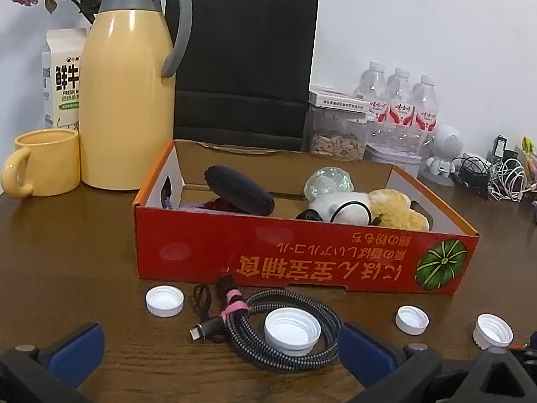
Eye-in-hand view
**Would the gripper need to open less wide for the white cap located at column 164, row 300 than for the yellow jug located at column 129, row 62?**
yes

**If both sat the same distance from one lamp, which of the white cap located at column 164, row 300 or the yellow jug located at column 129, row 62 would cast the larger shadow?**
the yellow jug

**A time-of-flight sensor at the camera times light round trips. Which gives the longer round trip: the yellow jug located at column 129, row 62 or the white cap located at column 164, row 300?**
the yellow jug

